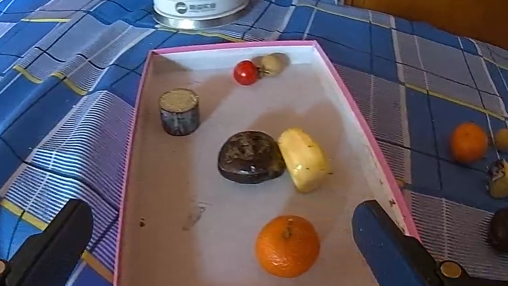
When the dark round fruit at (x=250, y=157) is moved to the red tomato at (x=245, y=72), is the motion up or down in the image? up
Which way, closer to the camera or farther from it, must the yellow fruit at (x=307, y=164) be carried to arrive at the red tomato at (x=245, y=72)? farther
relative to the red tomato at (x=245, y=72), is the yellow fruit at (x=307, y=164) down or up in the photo down
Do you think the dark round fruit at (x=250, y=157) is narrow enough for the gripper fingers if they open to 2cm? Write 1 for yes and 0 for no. 0
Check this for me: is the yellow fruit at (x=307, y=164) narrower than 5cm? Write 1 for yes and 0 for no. 1
